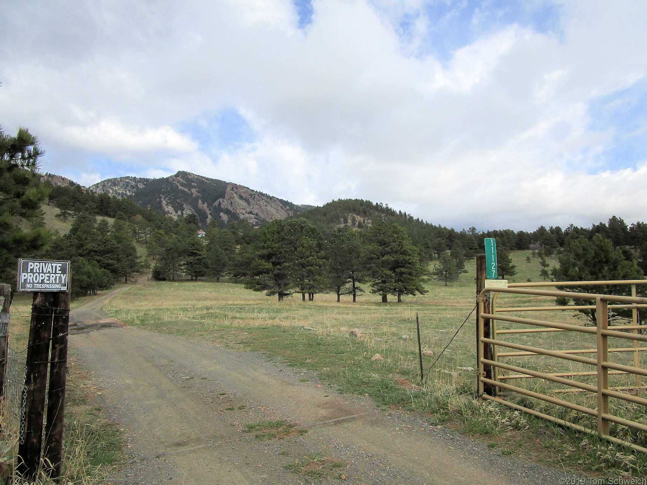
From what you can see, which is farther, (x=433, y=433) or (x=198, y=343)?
(x=198, y=343)

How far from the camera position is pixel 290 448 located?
15.3ft

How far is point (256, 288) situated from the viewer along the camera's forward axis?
3859cm

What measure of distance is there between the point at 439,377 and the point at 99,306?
34038 mm

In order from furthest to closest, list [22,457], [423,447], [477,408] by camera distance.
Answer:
1. [477,408]
2. [423,447]
3. [22,457]

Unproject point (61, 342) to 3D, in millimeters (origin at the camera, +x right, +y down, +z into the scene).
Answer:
(-2858, 1088, 3898)

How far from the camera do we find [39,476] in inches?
148

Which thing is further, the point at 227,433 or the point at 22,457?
the point at 227,433

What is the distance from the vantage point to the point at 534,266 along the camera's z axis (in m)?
79.9

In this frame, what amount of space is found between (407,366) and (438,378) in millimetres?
1282

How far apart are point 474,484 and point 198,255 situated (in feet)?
267

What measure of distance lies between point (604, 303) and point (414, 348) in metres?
7.09

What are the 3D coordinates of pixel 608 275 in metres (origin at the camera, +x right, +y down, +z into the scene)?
(15.77, 1.85, 19.78)

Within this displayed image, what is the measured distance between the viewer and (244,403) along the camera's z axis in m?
6.37

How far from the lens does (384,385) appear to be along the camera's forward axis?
709cm

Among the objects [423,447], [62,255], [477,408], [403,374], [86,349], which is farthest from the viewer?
[62,255]

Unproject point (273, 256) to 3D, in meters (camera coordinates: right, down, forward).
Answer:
(-5.44, 1.54, 39.12)

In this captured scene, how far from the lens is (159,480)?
4.01m

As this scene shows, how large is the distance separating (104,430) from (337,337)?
26.6ft

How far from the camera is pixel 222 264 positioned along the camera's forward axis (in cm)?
7894

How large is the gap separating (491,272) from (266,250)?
3395 cm

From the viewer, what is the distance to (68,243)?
177ft
